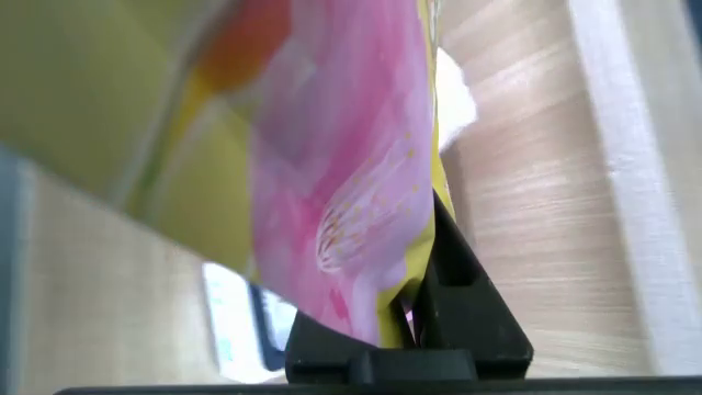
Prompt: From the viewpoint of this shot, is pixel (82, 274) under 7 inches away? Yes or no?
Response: No

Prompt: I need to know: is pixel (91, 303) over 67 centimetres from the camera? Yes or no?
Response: No

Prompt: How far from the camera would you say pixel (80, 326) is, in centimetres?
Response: Pixel (80, 326) sits about 26 centimetres away.

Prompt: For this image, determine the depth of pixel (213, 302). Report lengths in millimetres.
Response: About 311 millimetres.

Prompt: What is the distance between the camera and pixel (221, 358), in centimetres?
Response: Roughly 31 centimetres from the viewpoint.

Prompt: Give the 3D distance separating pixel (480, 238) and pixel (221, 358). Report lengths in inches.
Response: Roughly 13 inches in a straight line.

